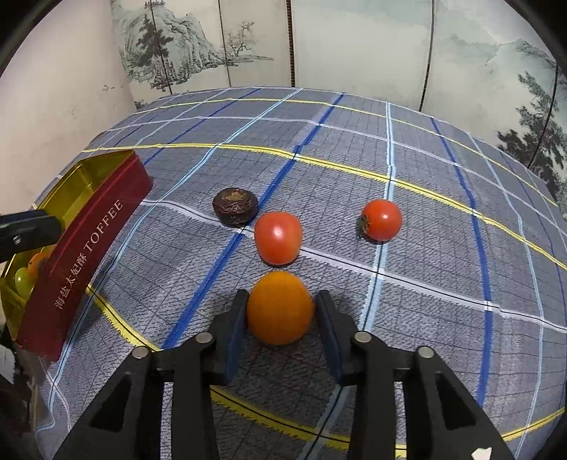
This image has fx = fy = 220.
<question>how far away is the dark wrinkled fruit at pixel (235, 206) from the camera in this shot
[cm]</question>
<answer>15.4</answer>
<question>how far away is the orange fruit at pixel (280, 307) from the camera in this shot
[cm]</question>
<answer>9.5</answer>
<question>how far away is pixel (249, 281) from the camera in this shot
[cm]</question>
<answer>13.8</answer>
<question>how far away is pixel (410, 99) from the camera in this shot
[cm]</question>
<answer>55.4</answer>
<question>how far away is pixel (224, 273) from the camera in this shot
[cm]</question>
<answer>14.2</answer>
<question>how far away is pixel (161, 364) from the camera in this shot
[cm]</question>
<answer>6.2</answer>
